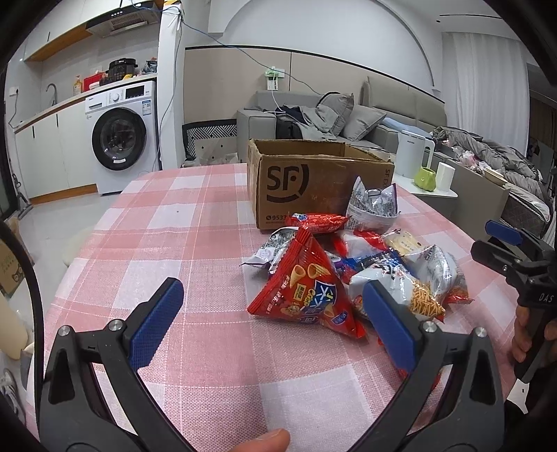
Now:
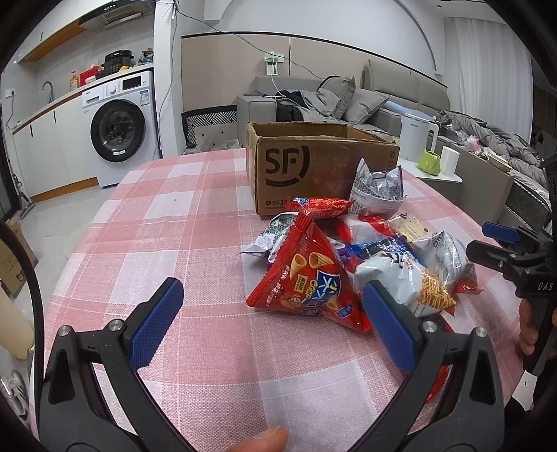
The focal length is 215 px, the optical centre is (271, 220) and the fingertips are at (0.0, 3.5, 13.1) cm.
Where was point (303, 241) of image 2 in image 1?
[302, 254]
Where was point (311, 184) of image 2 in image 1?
[310, 201]
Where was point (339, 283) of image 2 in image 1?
[335, 292]
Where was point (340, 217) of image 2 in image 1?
[337, 232]
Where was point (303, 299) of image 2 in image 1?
[302, 307]
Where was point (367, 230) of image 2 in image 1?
[362, 244]
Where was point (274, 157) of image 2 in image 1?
[275, 174]
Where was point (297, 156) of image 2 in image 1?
[296, 174]
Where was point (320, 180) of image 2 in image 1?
[318, 197]
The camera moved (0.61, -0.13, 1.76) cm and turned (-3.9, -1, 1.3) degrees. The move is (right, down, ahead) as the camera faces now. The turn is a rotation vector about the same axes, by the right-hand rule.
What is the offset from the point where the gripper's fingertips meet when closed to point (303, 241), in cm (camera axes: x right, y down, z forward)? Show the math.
In image 1: (302, 254)
Lens distortion: small
Corrected for the turn = (302, 254) rotated by (3.9, 1, -1.3) degrees = (306, 238)
Disparity in x = 306 - 303 = 3 px, too small to triangulate
Depth: about 18.7 cm
Right of the camera = (x - centre x) * depth / focal length = (303 - 271) * 18.7 / 215 = 2.8 cm
Down from the camera = (y - centre y) * depth / focal length = (241 - 220) * 18.7 / 215 = 1.8 cm
Offset = (right, down, depth) - fingertips = (2.8, 1.8, 18.7) - (0.0, 3.5, 13.1) = (2.8, -1.7, 5.6) cm
Is that point where the fingertips would close? no
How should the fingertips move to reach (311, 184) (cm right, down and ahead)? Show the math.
In image 1: (310, 201)
Lens distortion: small
Corrected for the turn = (310, 201) rotated by (3.9, 1, -1.3) degrees = (314, 185)
Disparity in x = 314 - 311 = 3 px, too small to triangulate
Depth: about 34.5 cm
Right of the camera = (x - centre x) * depth / focal length = (311 - 271) * 34.5 / 215 = 6.4 cm
Down from the camera = (y - centre y) * depth / focal length = (184 - 220) * 34.5 / 215 = -5.8 cm
Offset = (right, down, depth) - fingertips = (6.4, -5.8, 34.5) - (0.0, 3.5, 13.1) = (6.4, -9.3, 21.4) cm
Is that point where the fingertips would close? no
